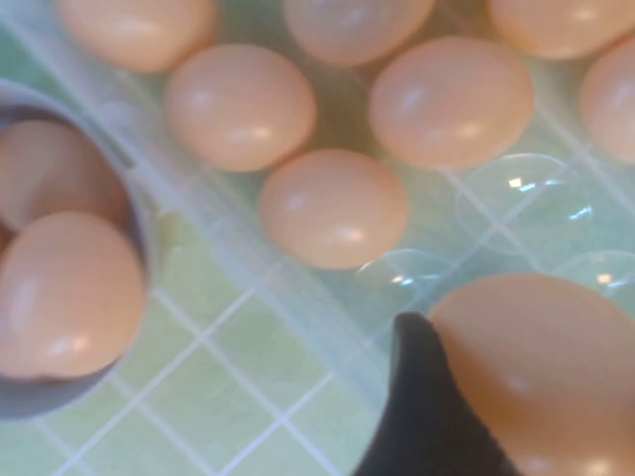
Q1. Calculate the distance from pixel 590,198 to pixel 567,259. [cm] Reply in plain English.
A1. The real-world distance between pixel 590,198 and pixel 567,259 is approximately 2.4 cm.

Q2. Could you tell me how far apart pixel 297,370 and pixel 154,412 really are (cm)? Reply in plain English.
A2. Measured in 3D, the distance from pixel 297,370 to pixel 154,412 is 6.5 cm.

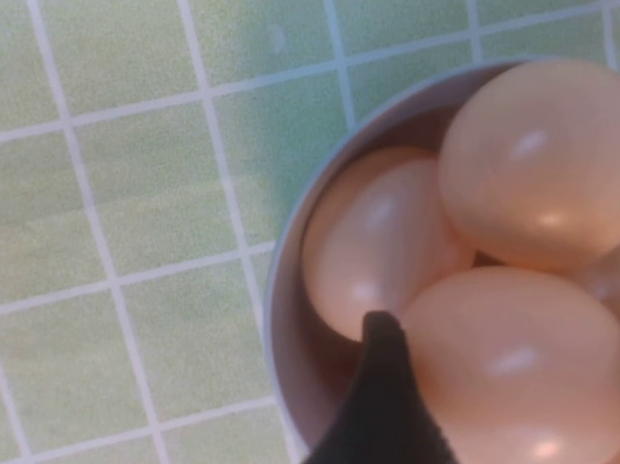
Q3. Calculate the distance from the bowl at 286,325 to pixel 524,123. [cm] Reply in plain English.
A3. The real-world distance between the bowl at 286,325 and pixel 524,123 is approximately 7.6 cm.

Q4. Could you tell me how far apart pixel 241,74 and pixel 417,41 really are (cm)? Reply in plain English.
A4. Measured in 3D, the distance from pixel 241,74 to pixel 417,41 is 5.3 cm.

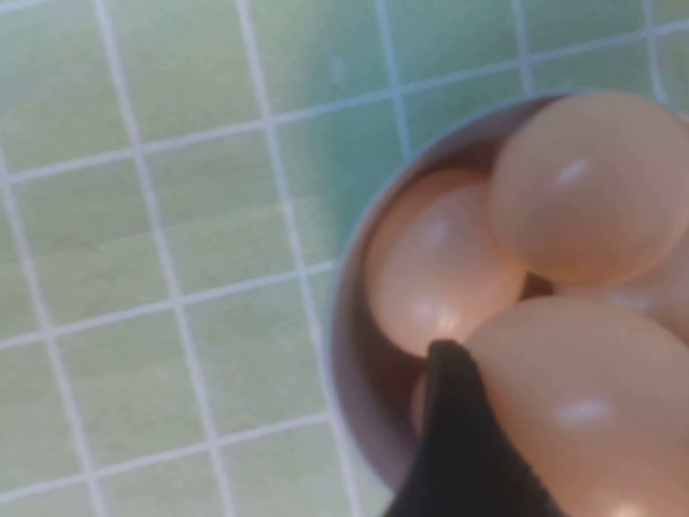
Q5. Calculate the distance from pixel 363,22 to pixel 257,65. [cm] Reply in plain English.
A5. The real-world distance between pixel 363,22 and pixel 257,65 is approximately 3.5 cm.

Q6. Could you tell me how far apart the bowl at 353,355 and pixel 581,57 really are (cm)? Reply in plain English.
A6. Measured in 3D, the distance from the bowl at 353,355 to pixel 581,57 is 11.7 cm.

